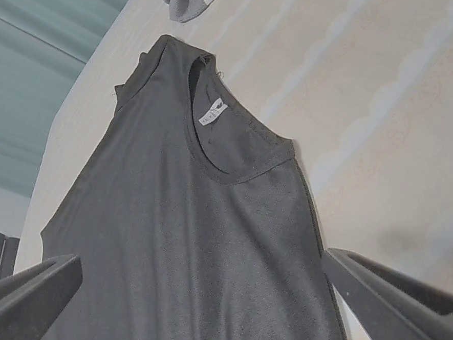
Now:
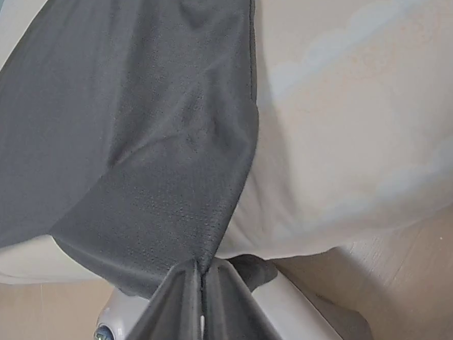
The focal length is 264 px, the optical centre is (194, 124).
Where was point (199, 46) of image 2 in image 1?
[267, 262]
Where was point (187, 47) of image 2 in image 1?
[254, 261]
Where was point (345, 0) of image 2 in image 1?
[416, 208]
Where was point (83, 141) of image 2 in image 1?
[155, 338]
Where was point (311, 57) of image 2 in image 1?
hidden
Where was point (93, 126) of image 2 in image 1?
[164, 326]
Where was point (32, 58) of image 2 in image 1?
[85, 218]
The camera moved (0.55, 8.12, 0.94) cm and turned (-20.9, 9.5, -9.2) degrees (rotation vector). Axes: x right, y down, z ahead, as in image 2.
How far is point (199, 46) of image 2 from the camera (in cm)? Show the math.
In image 1: (267, 262)
Lens distortion: too large to triangulate
Depth by eye ≈ 17.0 cm
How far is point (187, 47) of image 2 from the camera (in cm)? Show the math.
In image 1: (254, 261)
Lens distortion: too large to triangulate
Depth by eye ≈ 17.6 cm
